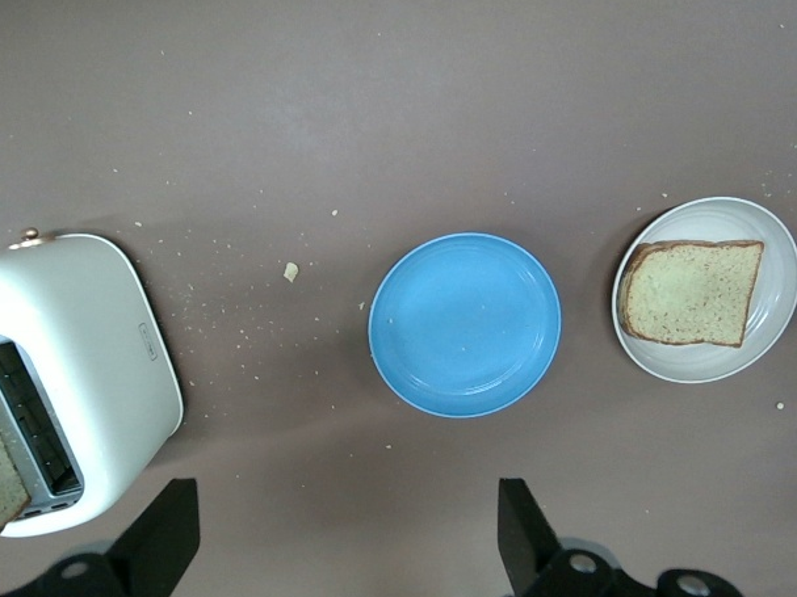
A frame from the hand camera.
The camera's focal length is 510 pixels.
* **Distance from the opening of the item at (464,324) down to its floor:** 1.5 centimeters
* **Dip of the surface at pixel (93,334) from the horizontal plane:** 89 degrees
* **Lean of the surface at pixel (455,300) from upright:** 89 degrees
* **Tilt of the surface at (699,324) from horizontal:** 4 degrees
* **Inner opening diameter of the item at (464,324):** 18.6 centimeters
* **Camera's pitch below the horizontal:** 75 degrees
